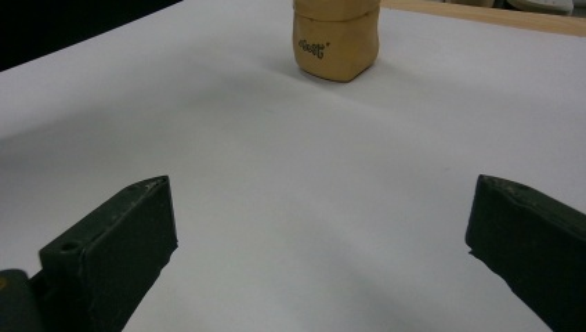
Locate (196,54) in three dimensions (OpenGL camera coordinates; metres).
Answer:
(-0.125, 0.146, -0.393)

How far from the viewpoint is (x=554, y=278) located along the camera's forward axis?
0.06 meters

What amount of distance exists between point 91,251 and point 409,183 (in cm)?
17.5

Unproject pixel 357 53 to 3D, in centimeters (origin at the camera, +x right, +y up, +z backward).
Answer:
(5.8, 10.1, -27.0)

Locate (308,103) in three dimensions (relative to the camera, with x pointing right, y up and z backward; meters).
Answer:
(0.015, 0.057, -0.273)

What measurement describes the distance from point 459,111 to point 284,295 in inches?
7.43

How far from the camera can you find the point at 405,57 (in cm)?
30.3

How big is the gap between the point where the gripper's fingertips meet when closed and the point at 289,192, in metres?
0.09

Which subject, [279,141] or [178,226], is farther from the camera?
[279,141]

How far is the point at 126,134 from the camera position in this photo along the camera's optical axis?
0.29 metres

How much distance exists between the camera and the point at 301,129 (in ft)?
0.81

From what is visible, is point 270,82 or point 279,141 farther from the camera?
point 270,82

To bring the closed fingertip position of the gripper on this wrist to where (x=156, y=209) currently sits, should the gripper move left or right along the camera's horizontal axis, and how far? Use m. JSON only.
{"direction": "left", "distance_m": 0.046}

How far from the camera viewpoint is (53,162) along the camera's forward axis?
273 mm

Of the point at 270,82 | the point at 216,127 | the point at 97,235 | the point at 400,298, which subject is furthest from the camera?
the point at 270,82

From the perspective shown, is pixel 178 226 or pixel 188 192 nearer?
pixel 178 226

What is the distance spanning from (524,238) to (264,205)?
0.15m

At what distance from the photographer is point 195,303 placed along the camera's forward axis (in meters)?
0.16

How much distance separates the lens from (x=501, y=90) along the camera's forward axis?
0.24 metres

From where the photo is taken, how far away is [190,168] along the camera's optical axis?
0.24 meters

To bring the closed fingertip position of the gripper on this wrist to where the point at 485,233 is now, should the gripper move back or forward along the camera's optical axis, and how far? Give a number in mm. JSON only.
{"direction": "back", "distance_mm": 31}

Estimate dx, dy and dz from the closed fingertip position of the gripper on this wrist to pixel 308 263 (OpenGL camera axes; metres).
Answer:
(0.000, -0.047, -0.051)

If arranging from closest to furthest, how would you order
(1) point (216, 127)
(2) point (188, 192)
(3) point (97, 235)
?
(3) point (97, 235), (2) point (188, 192), (1) point (216, 127)

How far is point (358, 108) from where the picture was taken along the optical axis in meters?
0.26

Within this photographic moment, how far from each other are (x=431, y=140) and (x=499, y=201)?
0.489 feet

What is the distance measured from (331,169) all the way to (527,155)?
0.410 ft

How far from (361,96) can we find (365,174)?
9.6 centimetres
